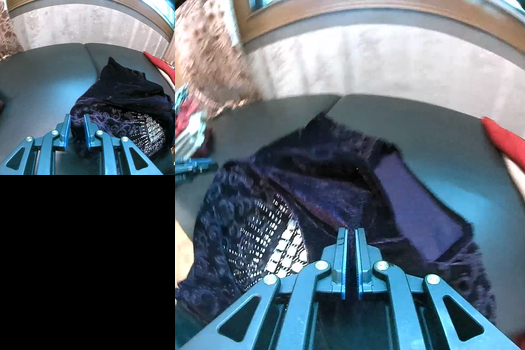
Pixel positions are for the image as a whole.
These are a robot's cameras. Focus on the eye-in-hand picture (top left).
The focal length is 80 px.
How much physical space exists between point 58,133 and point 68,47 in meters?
0.41

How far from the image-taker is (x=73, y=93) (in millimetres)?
216

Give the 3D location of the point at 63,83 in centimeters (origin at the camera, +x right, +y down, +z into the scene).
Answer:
(-6.9, -1.3, 23.4)

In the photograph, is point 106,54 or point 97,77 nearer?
point 97,77

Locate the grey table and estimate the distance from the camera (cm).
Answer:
[40,83], 22.4 cm

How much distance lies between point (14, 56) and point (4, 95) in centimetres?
29.7

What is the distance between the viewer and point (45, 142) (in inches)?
2.11

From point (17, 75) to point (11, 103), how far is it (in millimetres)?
129

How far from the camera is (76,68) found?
0.927 feet

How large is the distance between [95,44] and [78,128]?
446mm

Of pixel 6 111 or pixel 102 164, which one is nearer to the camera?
pixel 102 164

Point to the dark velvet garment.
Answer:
(130, 96)

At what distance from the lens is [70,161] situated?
113 millimetres

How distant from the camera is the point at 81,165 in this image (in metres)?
0.11

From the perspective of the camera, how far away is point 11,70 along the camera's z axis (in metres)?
0.25

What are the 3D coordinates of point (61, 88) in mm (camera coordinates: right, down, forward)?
(-71, 1, 222)

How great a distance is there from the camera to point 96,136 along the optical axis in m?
0.07

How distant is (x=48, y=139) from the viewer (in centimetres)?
5.8

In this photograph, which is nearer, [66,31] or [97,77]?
[97,77]
